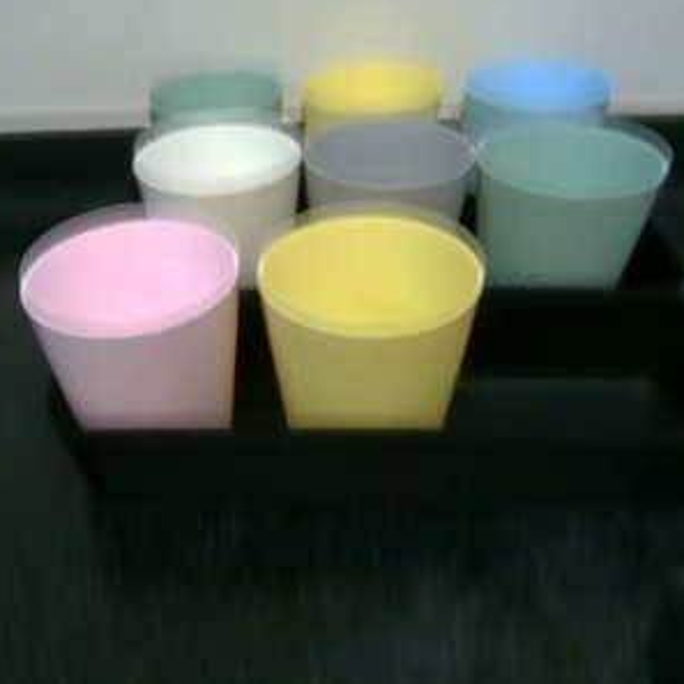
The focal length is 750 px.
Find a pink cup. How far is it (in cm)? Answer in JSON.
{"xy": [125, 272], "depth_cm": 30.0}
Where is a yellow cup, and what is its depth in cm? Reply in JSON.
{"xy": [367, 277], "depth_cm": 31.0}
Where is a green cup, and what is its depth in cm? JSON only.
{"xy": [572, 176], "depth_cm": 36.4}
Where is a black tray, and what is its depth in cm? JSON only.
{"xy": [618, 408], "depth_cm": 32.1}
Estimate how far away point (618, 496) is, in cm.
27.7
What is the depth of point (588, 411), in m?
0.321
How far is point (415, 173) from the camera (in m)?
0.376
